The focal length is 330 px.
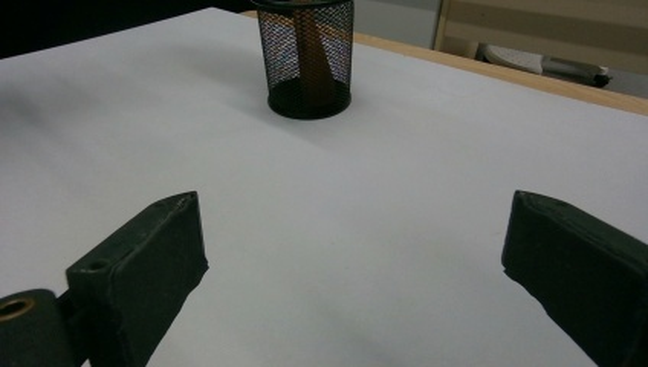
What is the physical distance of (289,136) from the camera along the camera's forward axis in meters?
0.285

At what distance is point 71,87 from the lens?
1.204 ft

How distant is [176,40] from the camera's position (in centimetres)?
48.3

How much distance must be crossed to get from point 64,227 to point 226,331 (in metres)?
0.137

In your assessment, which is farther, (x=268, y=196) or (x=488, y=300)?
(x=268, y=196)

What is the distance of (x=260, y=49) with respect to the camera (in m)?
0.446

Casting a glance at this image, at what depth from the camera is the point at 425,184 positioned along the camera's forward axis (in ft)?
0.775

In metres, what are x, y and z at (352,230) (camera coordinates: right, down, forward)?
(0.018, 0.029, 0.206)

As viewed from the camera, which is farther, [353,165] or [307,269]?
[353,165]

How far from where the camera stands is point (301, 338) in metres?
0.156

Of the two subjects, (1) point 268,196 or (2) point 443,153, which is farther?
(2) point 443,153

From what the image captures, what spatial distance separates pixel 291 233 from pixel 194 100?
0.211 m

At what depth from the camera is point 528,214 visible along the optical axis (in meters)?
0.082

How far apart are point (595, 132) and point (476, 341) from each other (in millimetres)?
238

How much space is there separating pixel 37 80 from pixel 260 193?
347 millimetres

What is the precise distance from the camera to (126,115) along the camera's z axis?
1.046ft

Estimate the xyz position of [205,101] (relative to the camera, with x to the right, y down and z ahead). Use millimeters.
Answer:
(-120, -83, 338)

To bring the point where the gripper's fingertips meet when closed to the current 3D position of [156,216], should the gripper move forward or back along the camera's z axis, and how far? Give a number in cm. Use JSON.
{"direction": "back", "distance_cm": 3.8}

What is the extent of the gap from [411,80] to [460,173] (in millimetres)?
162

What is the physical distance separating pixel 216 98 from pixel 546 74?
1.921 m

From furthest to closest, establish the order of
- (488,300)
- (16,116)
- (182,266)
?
(16,116) > (488,300) > (182,266)

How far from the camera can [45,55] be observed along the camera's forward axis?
0.444m

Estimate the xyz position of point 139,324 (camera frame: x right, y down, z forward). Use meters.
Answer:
(-0.035, 0.027, 0.063)

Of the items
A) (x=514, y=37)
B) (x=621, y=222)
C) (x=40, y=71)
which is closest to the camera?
(x=621, y=222)

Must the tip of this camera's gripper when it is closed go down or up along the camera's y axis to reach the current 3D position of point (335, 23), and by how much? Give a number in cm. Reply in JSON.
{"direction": "up", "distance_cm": 13.1}

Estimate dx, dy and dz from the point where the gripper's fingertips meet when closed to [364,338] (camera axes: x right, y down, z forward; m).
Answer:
(0.010, 0.066, 0.043)

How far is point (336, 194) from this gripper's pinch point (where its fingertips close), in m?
0.117
